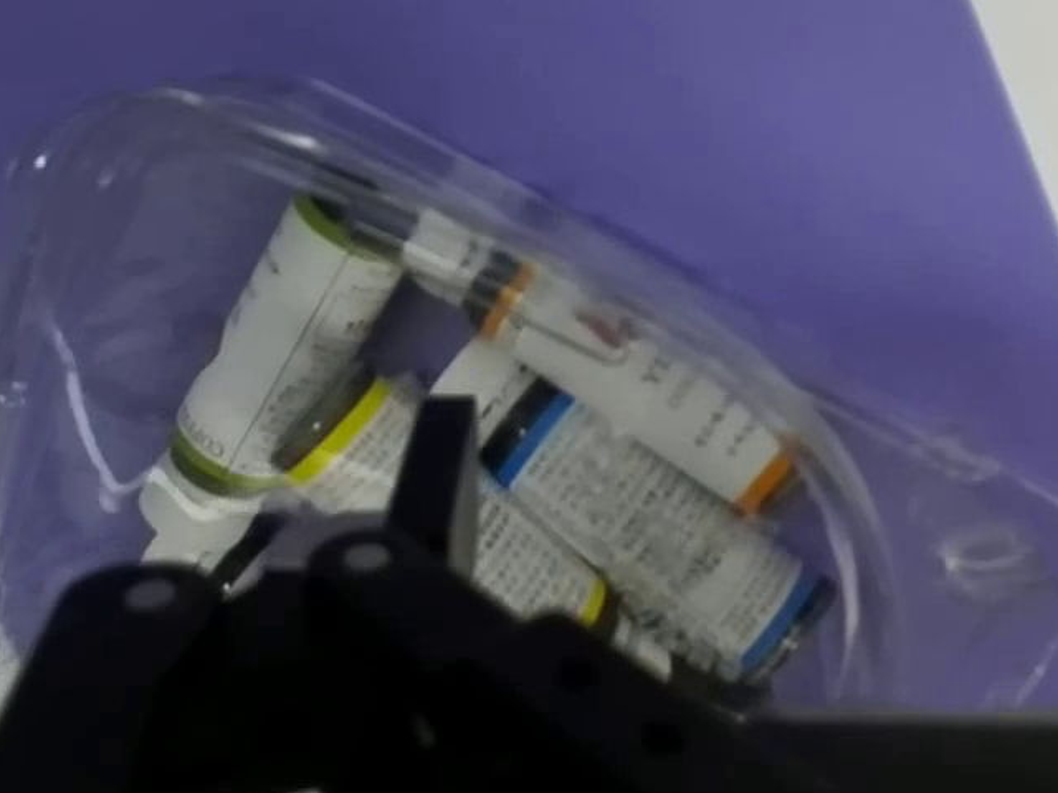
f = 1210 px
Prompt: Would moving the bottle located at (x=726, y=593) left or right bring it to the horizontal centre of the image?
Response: left

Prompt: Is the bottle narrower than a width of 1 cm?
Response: nope

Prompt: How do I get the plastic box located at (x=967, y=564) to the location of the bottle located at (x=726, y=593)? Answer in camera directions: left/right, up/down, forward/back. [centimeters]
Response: left by 2.5 cm, down by 1.6 cm, forward by 5.3 cm

